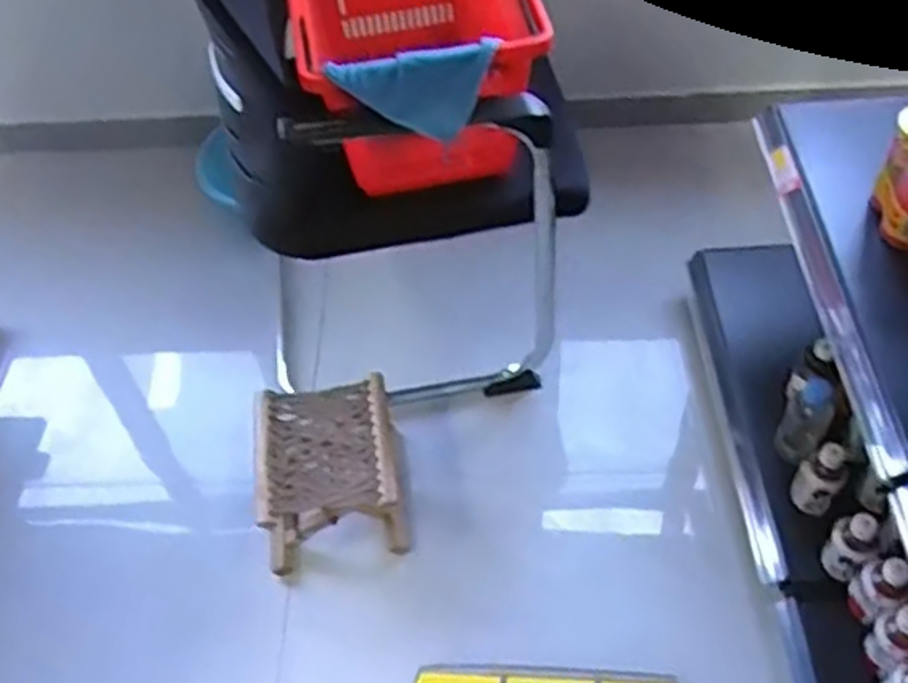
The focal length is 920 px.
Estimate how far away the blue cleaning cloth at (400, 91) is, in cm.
111.9
